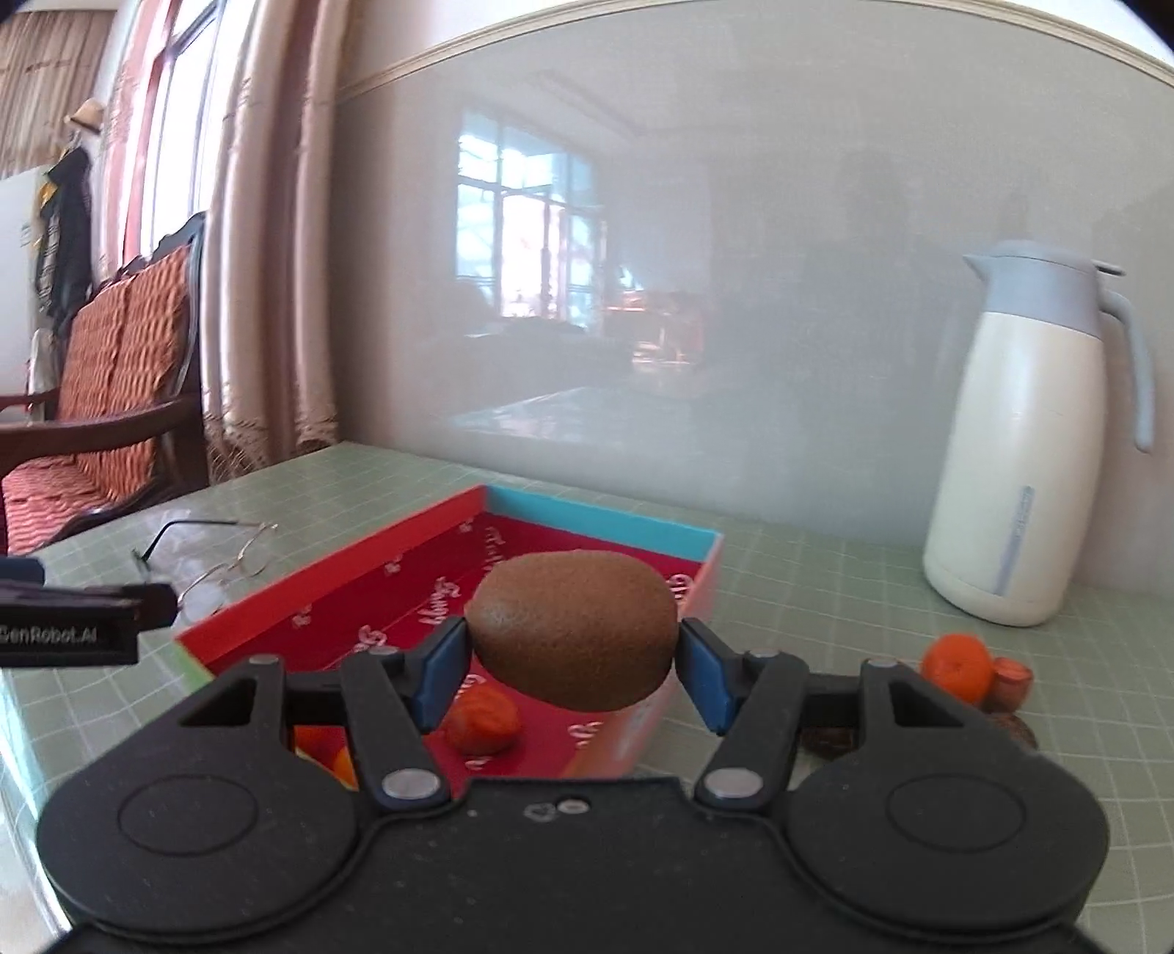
Suppose something hits the brown kiwi on the side opposite the cream thermos jug. Does the brown kiwi move right or left in the image? Answer in JSON. Answer: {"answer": "right"}
If this photo were printed as a transparency, would the red box near (393, 584) appear on the right or left when viewed face-down? Answer in JSON. Answer: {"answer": "right"}
If I crop a thin strip at a time from the right side, which of the cream thermos jug or the brown kiwi stays in the picture longer? Answer in JSON. Answer: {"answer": "the brown kiwi"}
Suppose a radar at the camera lens pinged once. Would the echo off the brown kiwi arrive after the echo off the cream thermos jug? Answer in JSON. Answer: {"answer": "no"}
Was the camera aimed too far right to have the red box near (393, 584) centred? Answer in JSON. Answer: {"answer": "yes"}
